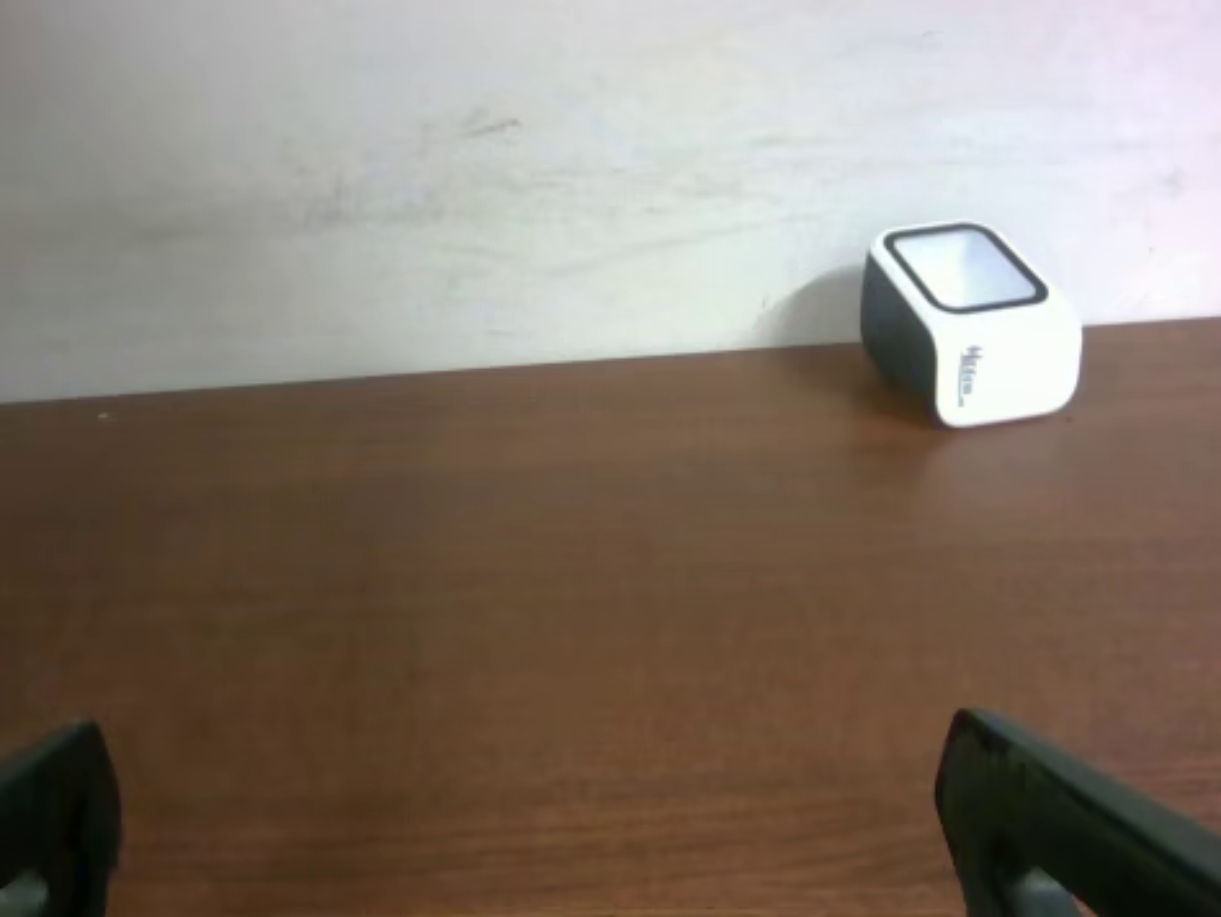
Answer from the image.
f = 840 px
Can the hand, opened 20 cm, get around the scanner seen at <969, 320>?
yes
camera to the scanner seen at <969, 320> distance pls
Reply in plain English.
The depth of the scanner seen at <969, 320> is 47.4 cm.
